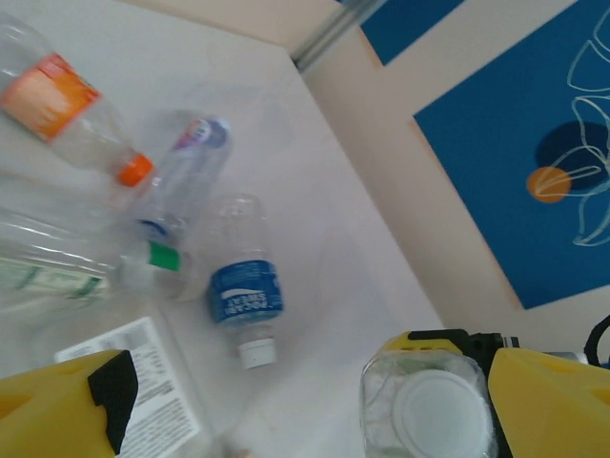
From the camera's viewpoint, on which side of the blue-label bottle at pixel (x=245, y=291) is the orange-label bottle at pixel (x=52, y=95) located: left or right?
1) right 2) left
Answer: 2)
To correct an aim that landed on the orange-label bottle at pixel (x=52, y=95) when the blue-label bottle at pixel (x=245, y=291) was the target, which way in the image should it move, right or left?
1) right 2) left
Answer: 1)
